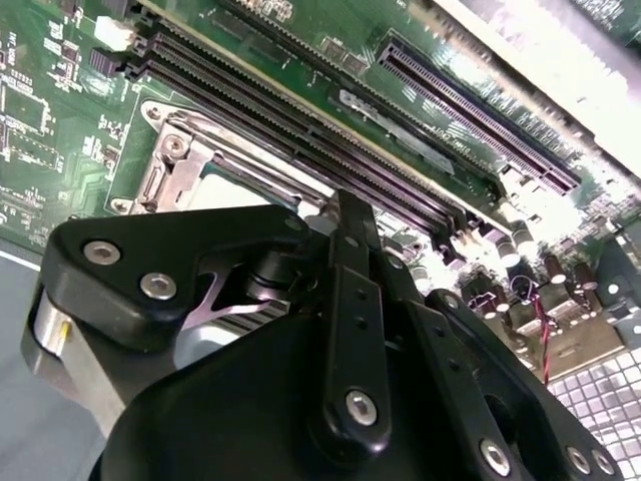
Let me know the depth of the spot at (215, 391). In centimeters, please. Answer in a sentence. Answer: The spot at (215, 391) lies at roughly 6.4 cm from the camera.
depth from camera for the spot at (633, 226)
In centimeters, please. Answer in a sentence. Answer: The estimated depth of the spot at (633, 226) from the camera is 16.8 cm.
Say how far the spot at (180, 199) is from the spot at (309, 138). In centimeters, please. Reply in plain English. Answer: Straight-line distance, the spot at (180, 199) to the spot at (309, 138): 6.5 cm.
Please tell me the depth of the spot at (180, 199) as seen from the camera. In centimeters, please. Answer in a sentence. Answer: In camera coordinates, the spot at (180, 199) has a depth of 17.3 cm.
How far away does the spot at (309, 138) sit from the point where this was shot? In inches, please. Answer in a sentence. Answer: The camera sees the spot at (309, 138) at a depth of 5.9 in.
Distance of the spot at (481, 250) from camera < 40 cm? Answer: yep
